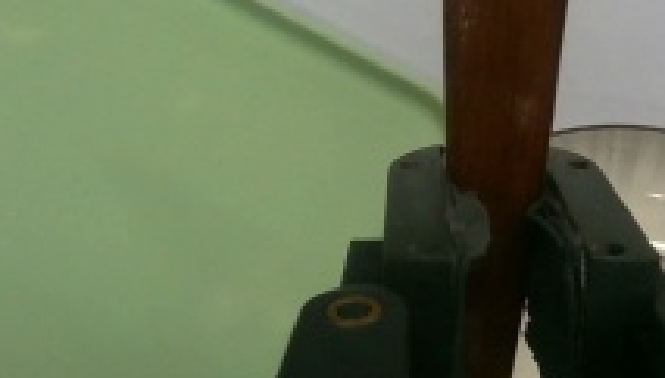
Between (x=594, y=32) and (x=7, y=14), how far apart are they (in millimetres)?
259

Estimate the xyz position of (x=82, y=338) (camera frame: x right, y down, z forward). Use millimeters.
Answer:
(-95, 58, 281)

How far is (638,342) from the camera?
0.240 feet

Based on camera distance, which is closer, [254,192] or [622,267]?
[622,267]

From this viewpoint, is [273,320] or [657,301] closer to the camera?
[657,301]

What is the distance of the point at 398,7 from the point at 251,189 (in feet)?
0.330

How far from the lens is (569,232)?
3.21 inches

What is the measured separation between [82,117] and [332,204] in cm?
11.5

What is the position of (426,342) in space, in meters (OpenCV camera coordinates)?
(0.011, 0.018, 0.079)

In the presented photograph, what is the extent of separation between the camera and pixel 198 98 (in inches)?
11.67

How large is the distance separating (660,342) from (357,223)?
0.676ft

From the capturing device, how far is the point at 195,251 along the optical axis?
0.282 m

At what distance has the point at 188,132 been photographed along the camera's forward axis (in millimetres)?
294

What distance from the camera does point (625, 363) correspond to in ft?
0.248

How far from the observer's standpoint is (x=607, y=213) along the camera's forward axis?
0.276ft

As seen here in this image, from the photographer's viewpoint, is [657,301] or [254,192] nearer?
[657,301]

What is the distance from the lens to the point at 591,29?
277 millimetres

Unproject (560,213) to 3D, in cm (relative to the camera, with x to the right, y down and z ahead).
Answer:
(3.0, 0.3, 8.7)

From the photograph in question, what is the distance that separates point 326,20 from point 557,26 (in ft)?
0.751

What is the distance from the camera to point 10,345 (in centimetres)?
28.6
